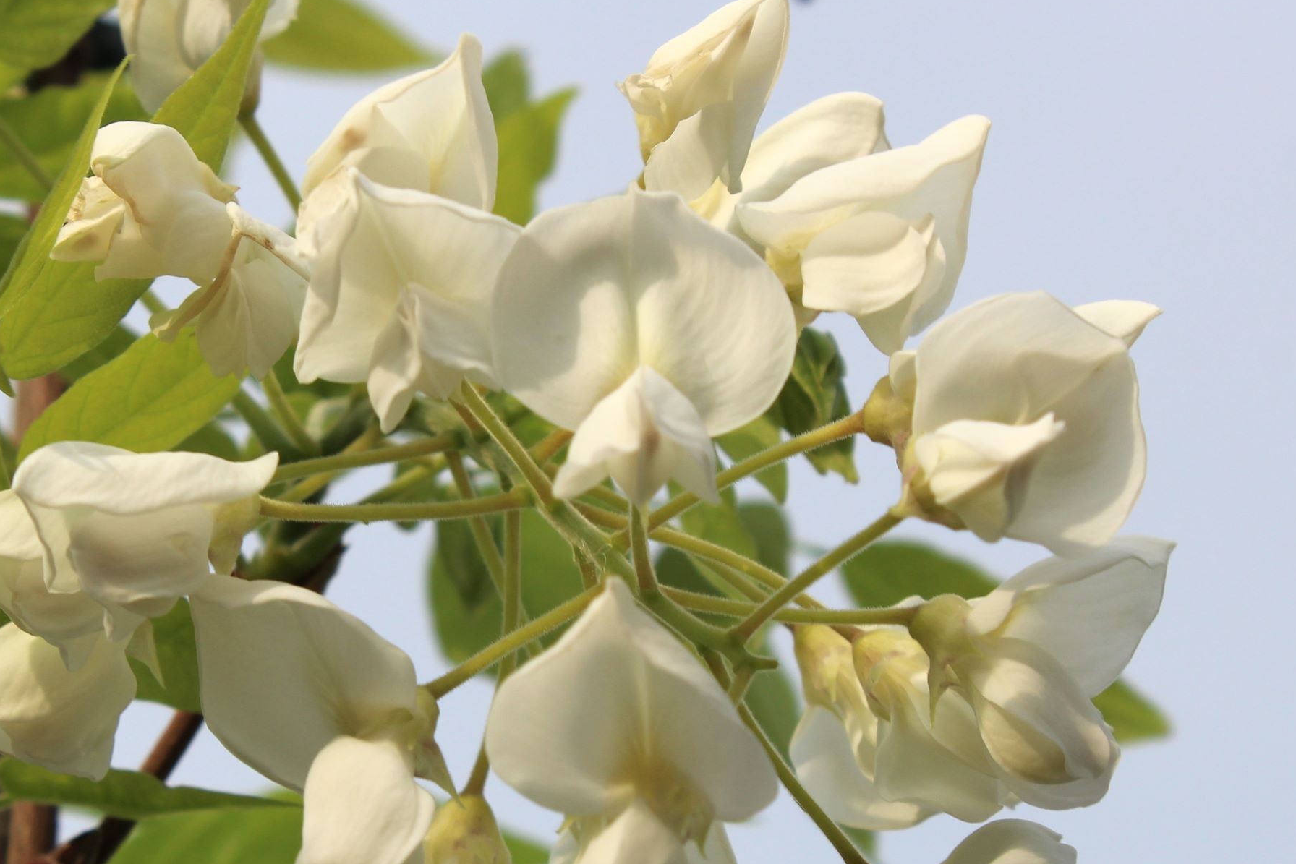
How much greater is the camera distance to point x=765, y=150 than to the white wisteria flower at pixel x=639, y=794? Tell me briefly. Around 58 mm deeper.
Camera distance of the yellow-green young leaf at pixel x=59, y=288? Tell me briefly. 335 mm or so.
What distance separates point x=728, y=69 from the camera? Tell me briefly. Maybe 354 mm.
